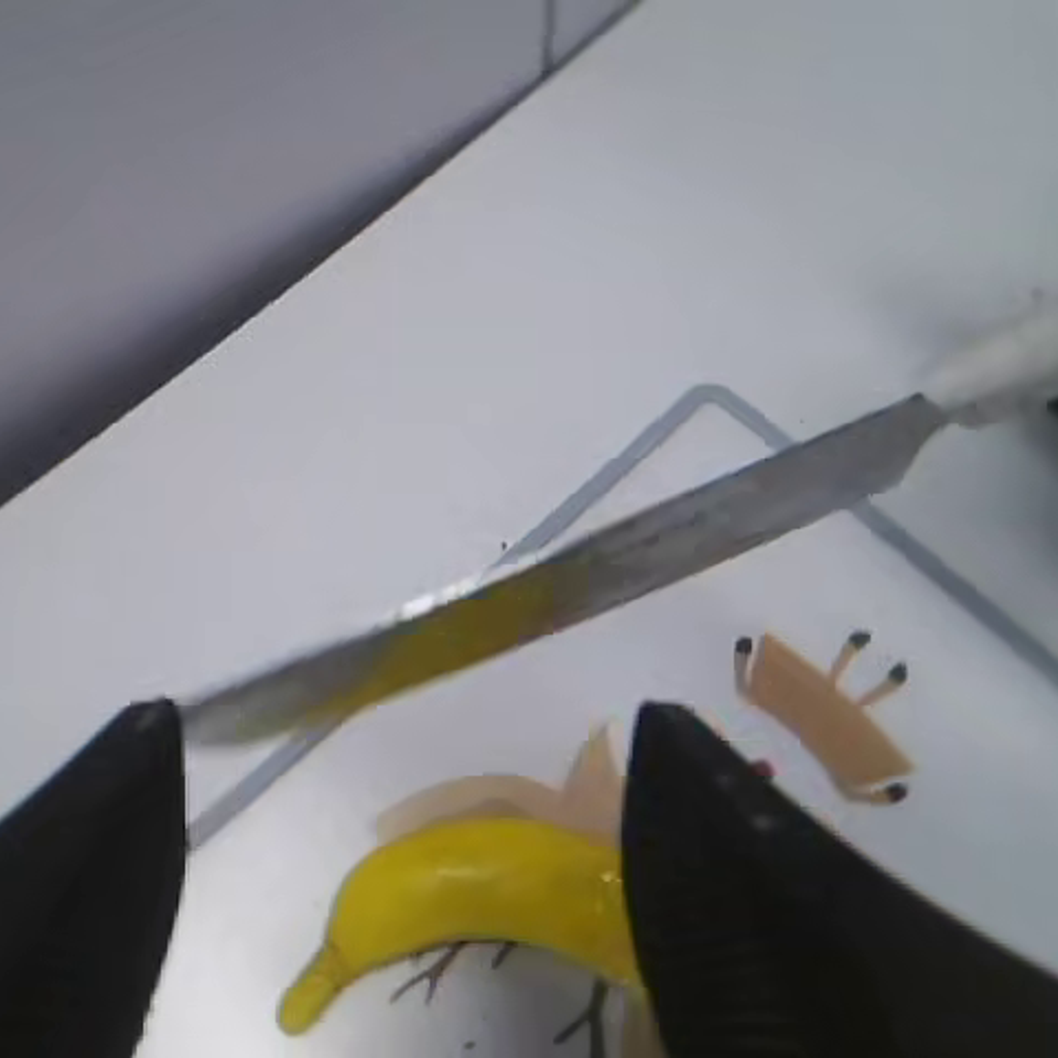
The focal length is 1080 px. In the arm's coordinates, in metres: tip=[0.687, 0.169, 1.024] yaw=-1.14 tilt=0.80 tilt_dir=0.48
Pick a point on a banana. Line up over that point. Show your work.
Banana: at (490, 902)
Going straight down, the gripper lands at: (431, 931)
Error right in the image ≈ 0.018 m
Error up in the image ≈ 0.007 m
Image right, in the arm's axes = (cos(yaw), sin(yaw)) = (cos(-1.14), sin(-1.14)) = (0.418, -0.909)
Image up, in the arm's axes = (-sin(yaw), cos(yaw)) = (0.909, 0.418)
Move = error right × image right + error up × image up = 0.018 × (0.418, -0.909) + 0.007 × (0.909, 0.418) = (0.014, -0.013) m
Goal = tip + move = (0.687, 0.169) + (0.014, -0.013) = (0.701, 0.156) m
Distance to move = √(0.014² + (-0.013)²) = 0.019 m
Lined up before the move (within 0.02 m)? 0.019 < 0.02, so yes
